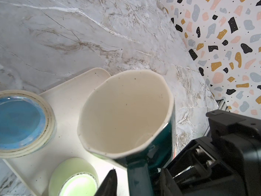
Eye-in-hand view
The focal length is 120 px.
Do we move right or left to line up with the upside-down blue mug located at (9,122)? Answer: left
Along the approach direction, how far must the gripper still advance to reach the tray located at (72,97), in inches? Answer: 8.7 in
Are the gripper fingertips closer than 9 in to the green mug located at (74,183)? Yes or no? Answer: yes
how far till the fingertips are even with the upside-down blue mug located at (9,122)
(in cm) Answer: 7.4 cm
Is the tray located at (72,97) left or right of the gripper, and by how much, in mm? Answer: left: 161 mm
